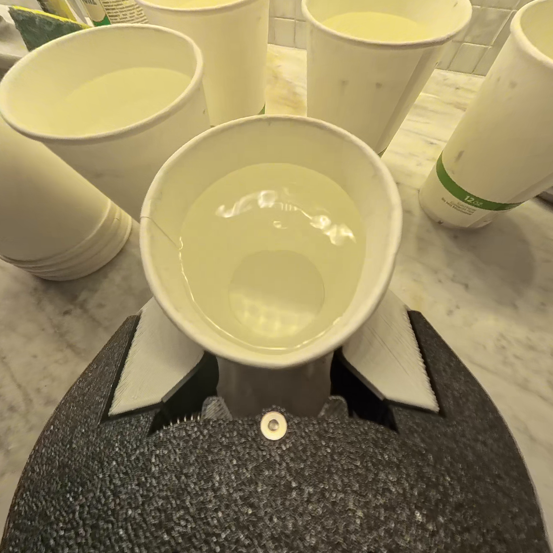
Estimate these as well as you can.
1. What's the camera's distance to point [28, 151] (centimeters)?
About 12.7 cm from the camera.
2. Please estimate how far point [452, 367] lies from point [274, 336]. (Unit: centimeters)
Around 5.7 cm, point to point.
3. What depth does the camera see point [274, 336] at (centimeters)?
Approximately 8.7 cm.
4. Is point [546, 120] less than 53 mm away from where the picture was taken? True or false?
False.
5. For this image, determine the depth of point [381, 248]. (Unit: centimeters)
Around 7.4 cm.
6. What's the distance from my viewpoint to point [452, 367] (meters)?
Maybe 0.069 m.
